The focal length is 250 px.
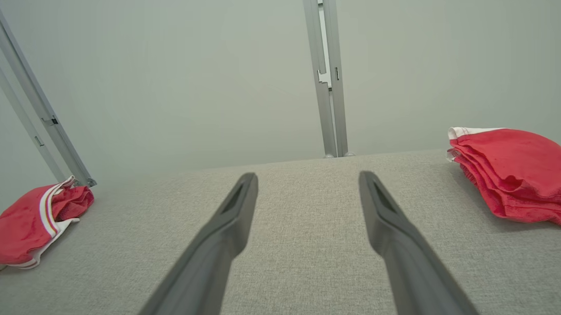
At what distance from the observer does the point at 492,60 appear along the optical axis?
597mm

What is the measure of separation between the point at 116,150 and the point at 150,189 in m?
0.598

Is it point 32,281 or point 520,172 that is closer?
point 520,172

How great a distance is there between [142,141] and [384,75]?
0.841m

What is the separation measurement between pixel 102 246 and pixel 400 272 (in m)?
0.431

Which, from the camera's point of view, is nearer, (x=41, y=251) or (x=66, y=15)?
(x=41, y=251)

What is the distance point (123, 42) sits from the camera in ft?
2.624

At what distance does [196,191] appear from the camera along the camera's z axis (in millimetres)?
469

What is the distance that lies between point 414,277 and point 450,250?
23.3 cm

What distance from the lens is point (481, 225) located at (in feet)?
0.855

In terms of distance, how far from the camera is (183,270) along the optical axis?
67 millimetres

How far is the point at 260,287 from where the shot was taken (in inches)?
10.00

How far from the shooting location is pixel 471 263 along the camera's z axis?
0.225 meters

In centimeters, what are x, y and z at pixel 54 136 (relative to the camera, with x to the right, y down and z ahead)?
(-83.0, -7.8, 96.9)

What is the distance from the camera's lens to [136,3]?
74.1 cm

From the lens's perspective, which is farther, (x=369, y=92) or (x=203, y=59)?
(x=203, y=59)

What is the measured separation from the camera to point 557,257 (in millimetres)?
209

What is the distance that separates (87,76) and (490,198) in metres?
1.113

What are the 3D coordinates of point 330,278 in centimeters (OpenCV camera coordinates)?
(4.9, 11.9, 24.5)

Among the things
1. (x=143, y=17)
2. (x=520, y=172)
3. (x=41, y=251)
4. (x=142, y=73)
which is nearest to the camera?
(x=520, y=172)

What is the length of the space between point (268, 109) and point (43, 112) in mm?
833

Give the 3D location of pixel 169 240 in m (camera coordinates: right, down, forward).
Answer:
(-0.149, 0.112, 0.351)

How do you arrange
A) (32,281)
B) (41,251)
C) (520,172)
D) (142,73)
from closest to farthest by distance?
(520,172) → (32,281) → (41,251) → (142,73)
